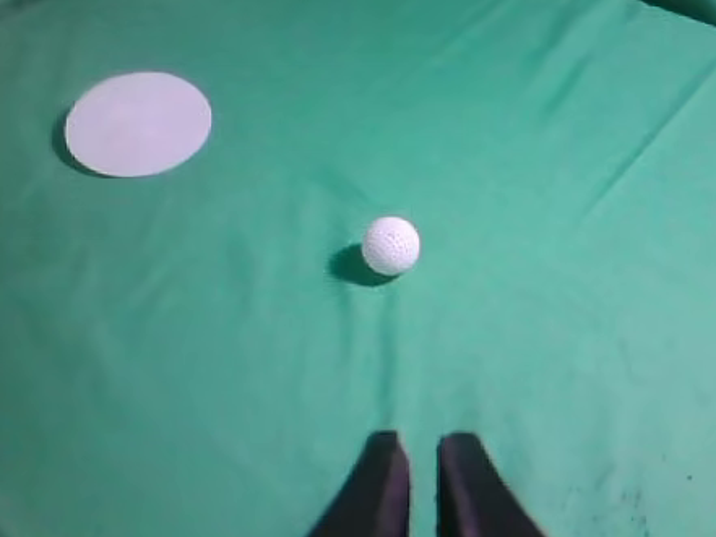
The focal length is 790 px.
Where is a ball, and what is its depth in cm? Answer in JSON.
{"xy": [392, 245], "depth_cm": 52.2}
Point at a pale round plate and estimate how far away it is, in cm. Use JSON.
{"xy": [138, 124], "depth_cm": 66.1}
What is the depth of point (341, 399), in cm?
48.6
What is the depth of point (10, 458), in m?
0.466
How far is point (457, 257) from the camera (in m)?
0.560
